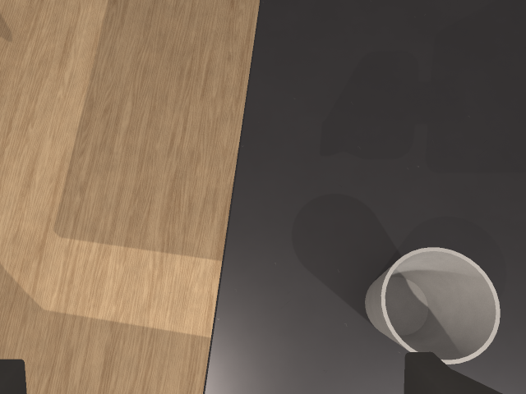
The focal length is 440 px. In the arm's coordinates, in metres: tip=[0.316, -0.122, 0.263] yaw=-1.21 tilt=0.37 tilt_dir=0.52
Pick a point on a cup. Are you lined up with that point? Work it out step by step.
Cup: at (436, 304)
Spot straight below the gripper: (235, 331)
Offset right in the image ≈ 0.185 m
Offset up in the image ≈ 0.021 m
Image right, in the arm's axes = (cos(yaw), sin(yaw)) = (cos(-1.21), sin(-1.21)) = (0.353, -0.936)
Image up, in the arm's axes = (-sin(yaw), cos(yaw)) = (0.936, 0.353)
Move = offset right * image right + offset up * image up = 0.185 * (0.353, -0.936) + 0.021 * (0.936, 0.353) = (0.085, -0.166) m
New position = tip + move = (0.316, -0.122) + (0.085, -0.166) = (0.401, -0.288) m
Distance to move = sqrt(0.085^2 + (-0.166)^2) = 0.186 m
Lined up (within 0.02 m)? 0.186 >= 0.02, so no
